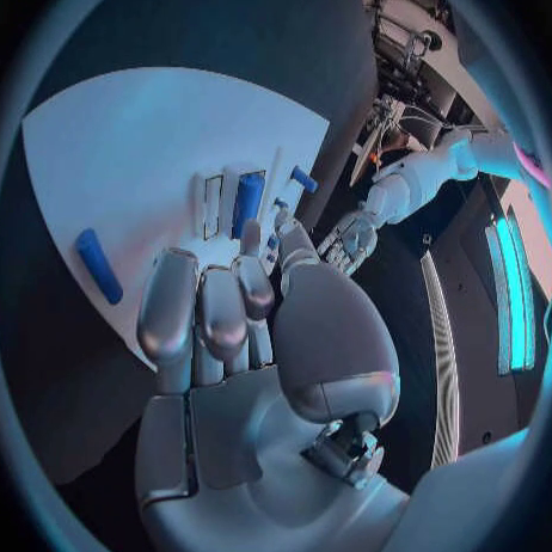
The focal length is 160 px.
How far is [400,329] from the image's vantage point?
1230mm

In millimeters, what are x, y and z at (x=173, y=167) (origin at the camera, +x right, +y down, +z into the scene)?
(-74, -63, 93)

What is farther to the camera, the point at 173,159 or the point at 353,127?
the point at 353,127

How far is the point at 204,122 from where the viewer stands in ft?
0.301

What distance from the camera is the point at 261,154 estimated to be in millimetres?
165

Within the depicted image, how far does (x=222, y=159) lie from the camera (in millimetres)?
127

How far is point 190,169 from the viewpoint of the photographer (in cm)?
10.6

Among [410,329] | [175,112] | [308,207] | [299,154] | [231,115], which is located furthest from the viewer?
[410,329]

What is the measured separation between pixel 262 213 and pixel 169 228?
0.146m

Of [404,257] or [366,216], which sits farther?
[404,257]

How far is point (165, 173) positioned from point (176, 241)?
0.184 feet

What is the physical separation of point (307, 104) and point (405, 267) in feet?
8.113

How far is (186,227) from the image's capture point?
0.136 metres

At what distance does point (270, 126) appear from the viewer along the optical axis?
0.485ft

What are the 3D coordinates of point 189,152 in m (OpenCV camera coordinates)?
(-0.065, -0.074, 0.096)

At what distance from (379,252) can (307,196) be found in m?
1.708

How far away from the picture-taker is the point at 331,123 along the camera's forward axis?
266mm

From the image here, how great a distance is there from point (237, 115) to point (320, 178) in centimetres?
36.7

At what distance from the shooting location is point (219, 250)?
20.2 cm

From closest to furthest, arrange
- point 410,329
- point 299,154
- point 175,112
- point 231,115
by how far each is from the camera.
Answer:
point 175,112, point 231,115, point 299,154, point 410,329

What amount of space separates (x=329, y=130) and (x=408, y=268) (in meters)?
2.414

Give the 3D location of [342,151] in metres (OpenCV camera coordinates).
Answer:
(0.221, -0.330, 0.446)

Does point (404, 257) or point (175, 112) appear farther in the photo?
point (404, 257)
